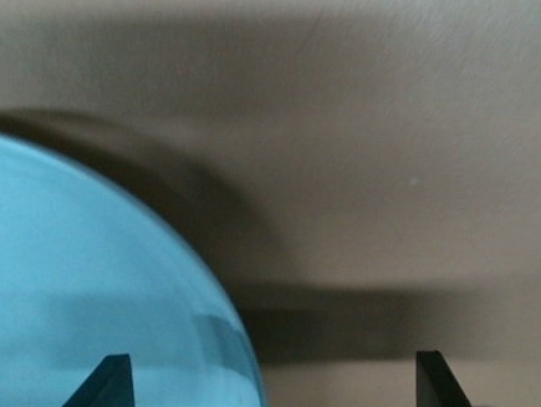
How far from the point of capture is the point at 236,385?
0.564 ft

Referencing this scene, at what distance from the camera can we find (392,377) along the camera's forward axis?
171mm

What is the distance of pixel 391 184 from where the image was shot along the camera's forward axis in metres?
0.147

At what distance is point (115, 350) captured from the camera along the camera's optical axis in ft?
0.576

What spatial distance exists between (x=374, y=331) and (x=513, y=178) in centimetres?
6.9

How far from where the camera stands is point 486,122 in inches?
5.40

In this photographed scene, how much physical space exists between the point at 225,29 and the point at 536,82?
91 mm

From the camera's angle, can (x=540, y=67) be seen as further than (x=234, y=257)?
No

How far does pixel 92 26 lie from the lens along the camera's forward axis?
0.459 ft

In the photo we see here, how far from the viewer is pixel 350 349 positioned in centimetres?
16.9

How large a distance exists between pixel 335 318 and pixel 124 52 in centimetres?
10.8

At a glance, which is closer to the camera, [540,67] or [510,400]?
[540,67]

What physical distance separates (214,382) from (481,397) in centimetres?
9.6

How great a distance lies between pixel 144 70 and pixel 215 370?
0.339 ft

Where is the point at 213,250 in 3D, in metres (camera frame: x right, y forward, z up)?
(-0.019, 0.161, -0.015)

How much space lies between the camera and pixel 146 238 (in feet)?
0.516

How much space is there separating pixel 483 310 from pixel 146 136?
124 millimetres

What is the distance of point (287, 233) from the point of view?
0.156 meters

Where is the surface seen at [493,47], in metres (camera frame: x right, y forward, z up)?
(0.063, 0.130, 0.044)

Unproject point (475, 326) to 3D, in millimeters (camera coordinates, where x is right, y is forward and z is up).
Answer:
(70, 161, -42)

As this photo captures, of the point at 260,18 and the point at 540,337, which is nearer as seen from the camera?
the point at 260,18
